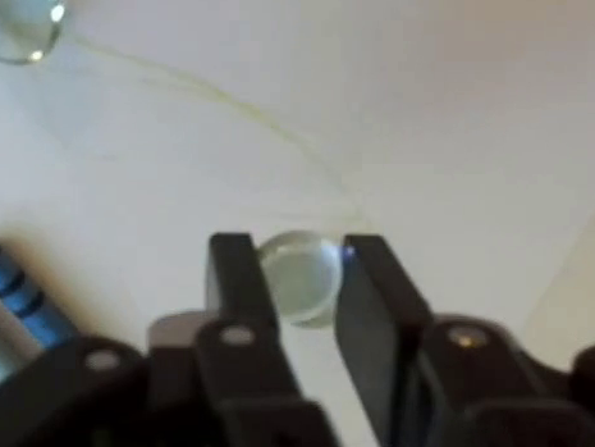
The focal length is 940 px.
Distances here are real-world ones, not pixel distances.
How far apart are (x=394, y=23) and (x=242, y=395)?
3.86 inches

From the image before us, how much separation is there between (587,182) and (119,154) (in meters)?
0.099

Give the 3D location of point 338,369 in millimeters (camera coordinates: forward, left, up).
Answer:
(224, -9, -34)

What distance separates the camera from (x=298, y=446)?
0.098 meters

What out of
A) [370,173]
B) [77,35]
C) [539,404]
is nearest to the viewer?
[539,404]

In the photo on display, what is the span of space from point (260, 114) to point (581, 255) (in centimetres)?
8.0

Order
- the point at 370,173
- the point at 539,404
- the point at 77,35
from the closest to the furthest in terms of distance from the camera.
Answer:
1. the point at 539,404
2. the point at 77,35
3. the point at 370,173

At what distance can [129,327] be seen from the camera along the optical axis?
208 millimetres

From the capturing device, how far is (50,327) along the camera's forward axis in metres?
0.196

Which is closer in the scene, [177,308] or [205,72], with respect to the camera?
[205,72]

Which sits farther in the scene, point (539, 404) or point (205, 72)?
point (205, 72)

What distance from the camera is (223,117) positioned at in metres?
0.188

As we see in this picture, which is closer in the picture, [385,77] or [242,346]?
[242,346]

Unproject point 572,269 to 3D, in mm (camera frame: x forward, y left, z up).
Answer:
(222, -59, -10)

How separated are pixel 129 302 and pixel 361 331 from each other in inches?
2.58

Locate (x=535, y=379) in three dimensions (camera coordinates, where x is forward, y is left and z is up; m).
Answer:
(0.126, -0.029, -0.019)

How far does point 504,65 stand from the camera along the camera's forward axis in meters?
0.195

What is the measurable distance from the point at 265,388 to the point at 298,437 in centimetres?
1.6

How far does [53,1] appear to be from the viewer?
164 mm

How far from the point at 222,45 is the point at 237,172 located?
0.090 feet

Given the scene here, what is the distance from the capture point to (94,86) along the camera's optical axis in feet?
0.588

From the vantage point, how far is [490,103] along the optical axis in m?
0.198

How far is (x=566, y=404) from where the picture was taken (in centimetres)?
11.4
